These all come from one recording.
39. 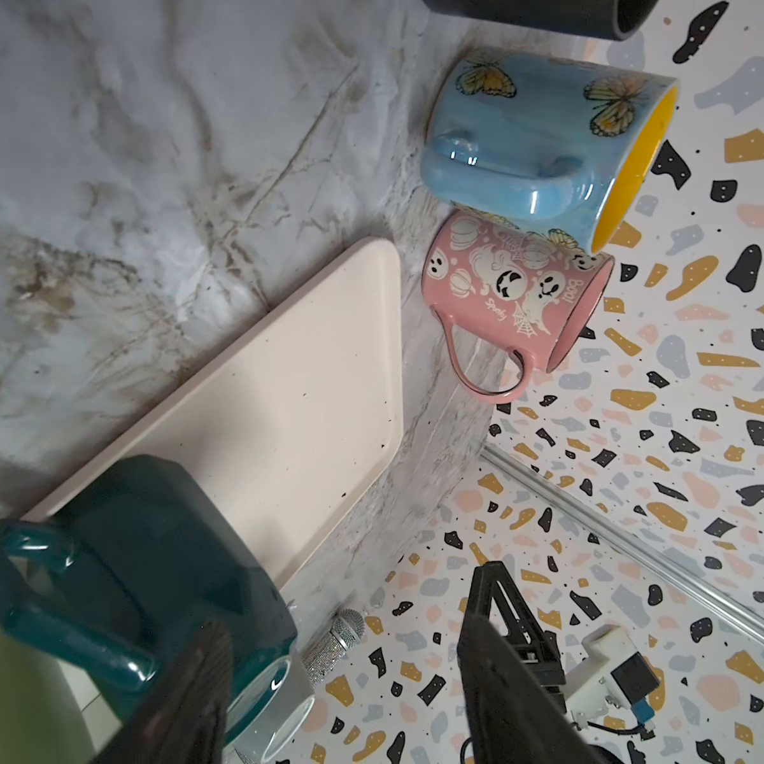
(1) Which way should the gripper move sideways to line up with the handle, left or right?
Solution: Left
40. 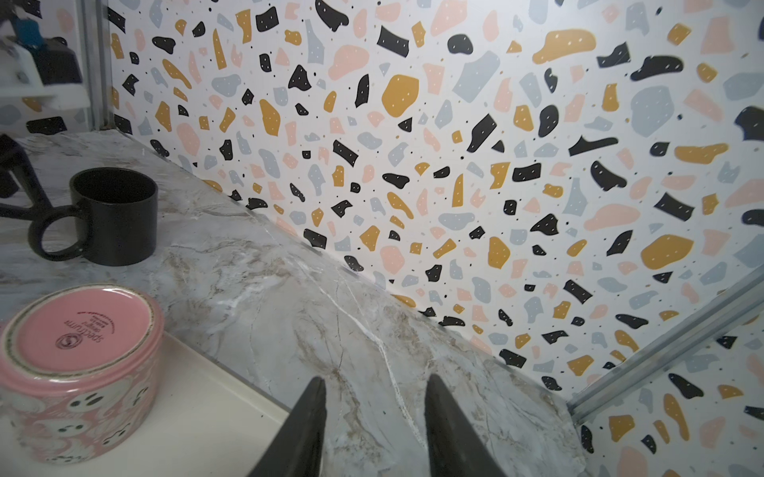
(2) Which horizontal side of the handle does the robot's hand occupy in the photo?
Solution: Right
